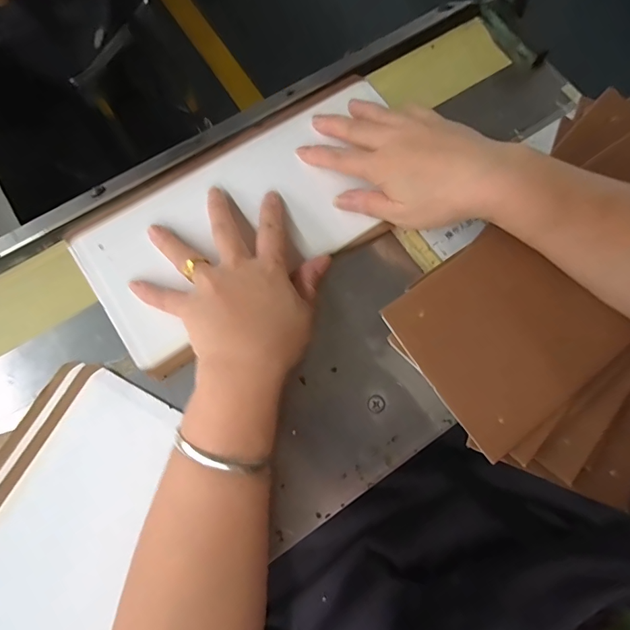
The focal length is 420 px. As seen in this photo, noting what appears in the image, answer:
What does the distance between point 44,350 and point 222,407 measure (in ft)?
0.61

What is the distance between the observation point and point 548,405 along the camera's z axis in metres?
0.29

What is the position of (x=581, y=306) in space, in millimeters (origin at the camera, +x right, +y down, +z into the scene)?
(190, -6, 305)

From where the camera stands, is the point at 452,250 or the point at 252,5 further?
the point at 252,5

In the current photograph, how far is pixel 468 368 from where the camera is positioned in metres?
0.29

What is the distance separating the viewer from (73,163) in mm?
926

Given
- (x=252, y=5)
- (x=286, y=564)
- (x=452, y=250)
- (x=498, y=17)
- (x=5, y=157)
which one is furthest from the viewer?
(x=252, y=5)

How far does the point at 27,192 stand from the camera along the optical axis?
2.835 feet

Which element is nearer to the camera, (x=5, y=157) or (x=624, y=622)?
(x=624, y=622)

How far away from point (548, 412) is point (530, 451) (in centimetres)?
3.0

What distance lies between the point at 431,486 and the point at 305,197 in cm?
31.3

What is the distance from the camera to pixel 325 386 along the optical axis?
31.2cm

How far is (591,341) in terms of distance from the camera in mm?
302

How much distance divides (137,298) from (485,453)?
0.27 m

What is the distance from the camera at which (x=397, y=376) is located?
1.041 feet

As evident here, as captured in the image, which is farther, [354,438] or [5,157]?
[5,157]

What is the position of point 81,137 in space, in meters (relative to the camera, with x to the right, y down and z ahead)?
(-0.508, -0.386, 0.921)

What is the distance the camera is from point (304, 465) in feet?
0.97

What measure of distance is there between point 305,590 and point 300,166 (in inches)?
16.74

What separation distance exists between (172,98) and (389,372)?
1.17 m

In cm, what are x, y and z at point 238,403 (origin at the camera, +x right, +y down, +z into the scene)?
(-4.3, 5.0, 23.9)

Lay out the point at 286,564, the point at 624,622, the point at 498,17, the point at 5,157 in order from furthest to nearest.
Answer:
the point at 5,157 → the point at 286,564 → the point at 498,17 → the point at 624,622

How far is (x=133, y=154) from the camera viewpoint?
1.03 meters
